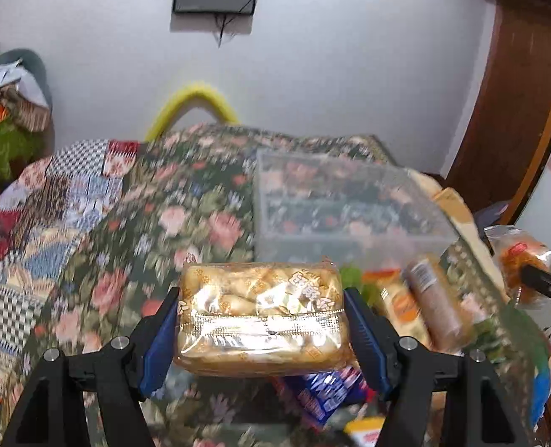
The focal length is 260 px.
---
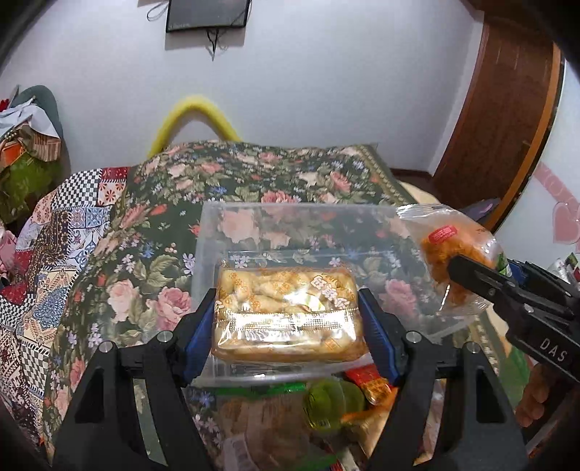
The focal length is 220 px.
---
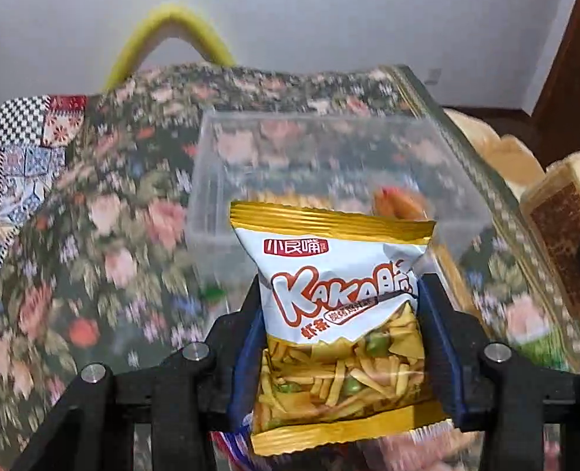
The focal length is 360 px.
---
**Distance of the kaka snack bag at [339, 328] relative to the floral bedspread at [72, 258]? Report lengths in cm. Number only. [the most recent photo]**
29.8

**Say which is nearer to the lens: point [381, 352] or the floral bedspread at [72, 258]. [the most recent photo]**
point [381, 352]

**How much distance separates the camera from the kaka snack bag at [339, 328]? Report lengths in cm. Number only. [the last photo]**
9.9

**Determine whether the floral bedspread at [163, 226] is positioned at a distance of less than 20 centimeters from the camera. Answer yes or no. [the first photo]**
no

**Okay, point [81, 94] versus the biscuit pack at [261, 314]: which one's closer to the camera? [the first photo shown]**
biscuit pack at [261, 314]

